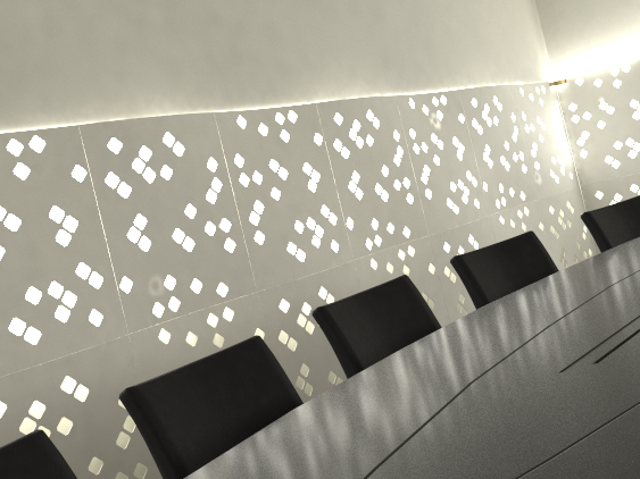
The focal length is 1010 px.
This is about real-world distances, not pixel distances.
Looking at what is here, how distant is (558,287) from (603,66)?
371 cm

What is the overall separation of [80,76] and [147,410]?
164 cm

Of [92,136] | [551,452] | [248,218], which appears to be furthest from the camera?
[248,218]

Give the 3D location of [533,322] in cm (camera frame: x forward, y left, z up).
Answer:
(208, -44, -17)

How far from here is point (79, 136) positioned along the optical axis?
10.2ft

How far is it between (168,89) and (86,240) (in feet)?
2.31

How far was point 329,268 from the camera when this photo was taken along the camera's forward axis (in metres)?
3.90

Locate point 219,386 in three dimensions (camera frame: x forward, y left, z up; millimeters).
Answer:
(2081, 199, -295)

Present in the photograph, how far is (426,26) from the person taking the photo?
4.96 m

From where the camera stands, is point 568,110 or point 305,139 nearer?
point 305,139

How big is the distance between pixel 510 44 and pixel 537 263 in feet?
9.06

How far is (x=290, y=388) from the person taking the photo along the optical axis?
86.3 inches

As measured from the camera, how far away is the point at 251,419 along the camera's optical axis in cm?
209

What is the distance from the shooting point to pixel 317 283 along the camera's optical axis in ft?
12.6

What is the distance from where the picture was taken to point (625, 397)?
1.30 m

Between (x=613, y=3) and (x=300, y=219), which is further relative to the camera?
(x=613, y=3)

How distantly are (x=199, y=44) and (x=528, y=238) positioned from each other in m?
1.38

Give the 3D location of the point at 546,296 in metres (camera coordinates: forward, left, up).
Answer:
(2.40, -0.54, -0.14)

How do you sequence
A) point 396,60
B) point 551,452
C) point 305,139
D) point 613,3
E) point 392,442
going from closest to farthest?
1. point 551,452
2. point 392,442
3. point 305,139
4. point 396,60
5. point 613,3

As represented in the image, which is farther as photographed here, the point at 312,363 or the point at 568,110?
the point at 568,110

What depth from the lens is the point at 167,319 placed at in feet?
10.8

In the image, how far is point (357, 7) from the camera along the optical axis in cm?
451

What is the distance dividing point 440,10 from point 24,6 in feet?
8.34
